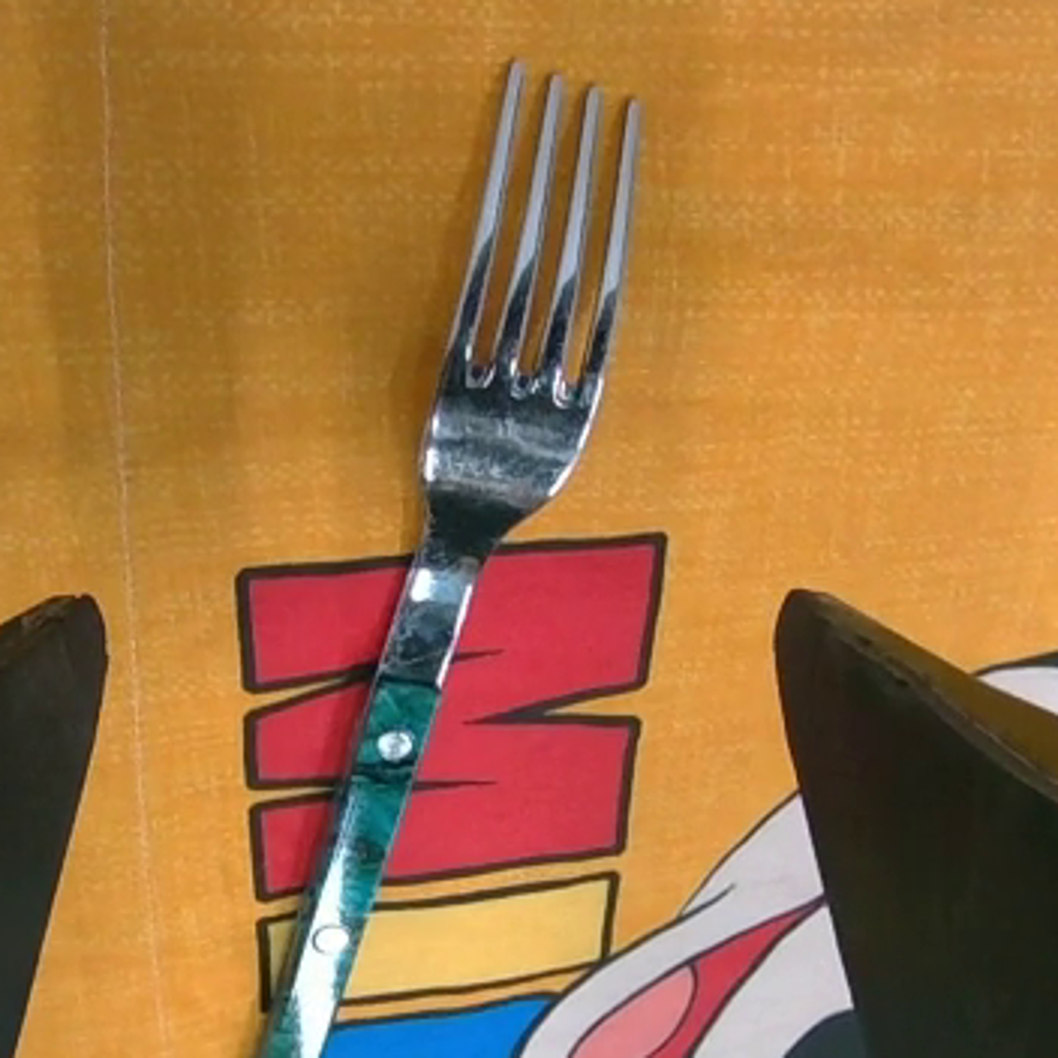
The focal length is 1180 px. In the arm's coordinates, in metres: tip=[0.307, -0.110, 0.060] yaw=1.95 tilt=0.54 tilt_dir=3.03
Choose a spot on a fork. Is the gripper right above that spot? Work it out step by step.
Fork: at (509, 428)
Where the gripper would land: (366, 494)
Gap right in the image ≈ 0.020 m
Gap up in the image ≈ 0.012 m
Image right, in the arm's axes = (cos(yaw), sin(yaw)) = (cos(1.95), sin(1.95)) = (-0.370, 0.929)
Image up, in the arm's axes = (-sin(yaw), cos(yaw)) = (-0.929, -0.370)
Move = gap right · image right + gap up · image up = 0.020 · (-0.370, 0.929) + 0.012 · (-0.929, -0.370) = (-0.019, 0.014) m
Goal = tip + move = (0.307, -0.110) + (-0.019, 0.014) = (0.288, -0.096) m
Length of the move = √((-0.019)² + 0.014²) = 0.024 m
Lined up (within 0.02 m)? 0.024 ≥ 0.02, so no
